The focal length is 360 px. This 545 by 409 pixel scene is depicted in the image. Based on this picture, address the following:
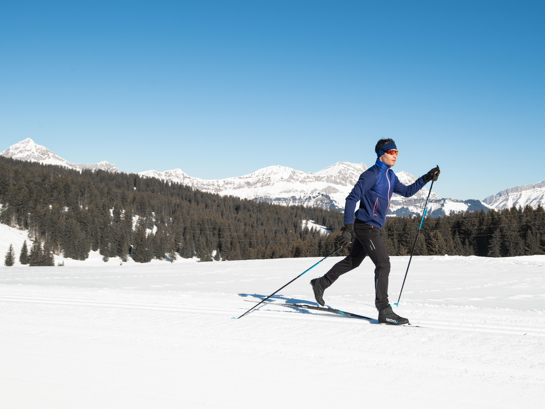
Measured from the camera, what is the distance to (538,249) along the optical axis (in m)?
61.2

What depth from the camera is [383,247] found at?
4.93 meters

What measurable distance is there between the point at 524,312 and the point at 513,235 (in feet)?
230

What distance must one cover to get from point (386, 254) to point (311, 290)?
14.1 ft

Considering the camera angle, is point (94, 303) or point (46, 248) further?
point (46, 248)

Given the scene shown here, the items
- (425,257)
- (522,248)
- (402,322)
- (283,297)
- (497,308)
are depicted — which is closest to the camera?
(402,322)

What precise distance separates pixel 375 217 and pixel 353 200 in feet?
1.33

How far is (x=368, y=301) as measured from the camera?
22.3 feet

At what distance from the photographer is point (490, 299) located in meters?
7.21

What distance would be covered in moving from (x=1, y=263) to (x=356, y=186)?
290 ft

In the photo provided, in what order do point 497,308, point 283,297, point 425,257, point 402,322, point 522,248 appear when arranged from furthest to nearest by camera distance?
1. point 522,248
2. point 425,257
3. point 283,297
4. point 497,308
5. point 402,322

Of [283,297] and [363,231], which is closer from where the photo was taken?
[363,231]

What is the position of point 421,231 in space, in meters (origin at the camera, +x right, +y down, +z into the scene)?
(27.36, 4.97, 65.92)

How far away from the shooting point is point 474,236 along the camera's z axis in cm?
7003

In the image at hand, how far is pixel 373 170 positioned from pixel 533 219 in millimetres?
74613

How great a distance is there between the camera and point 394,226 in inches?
2988

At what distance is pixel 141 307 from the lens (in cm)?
568

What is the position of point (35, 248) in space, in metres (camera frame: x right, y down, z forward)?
(-43.32, 8.00, 67.86)

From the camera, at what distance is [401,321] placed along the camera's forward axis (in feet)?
14.8

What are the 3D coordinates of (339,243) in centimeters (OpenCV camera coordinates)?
(92, 54, 500)

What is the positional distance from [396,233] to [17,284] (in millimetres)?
71590

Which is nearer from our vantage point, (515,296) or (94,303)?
(94,303)

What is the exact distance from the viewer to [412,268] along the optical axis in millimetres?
16367
